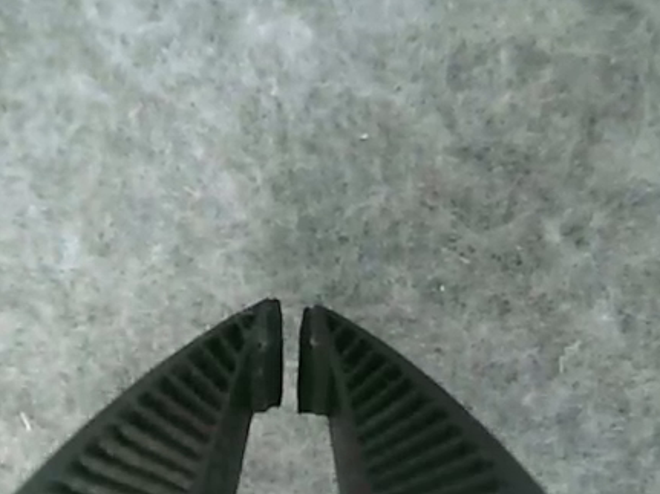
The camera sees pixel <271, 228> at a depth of 129 mm.
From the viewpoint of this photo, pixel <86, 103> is 122 mm away.
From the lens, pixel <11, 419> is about 138 mm away.
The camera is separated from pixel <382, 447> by 95 mm.
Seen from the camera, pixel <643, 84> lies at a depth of 123 mm.
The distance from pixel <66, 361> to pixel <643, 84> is 120 mm.
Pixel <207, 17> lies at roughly 119 mm from the camera.
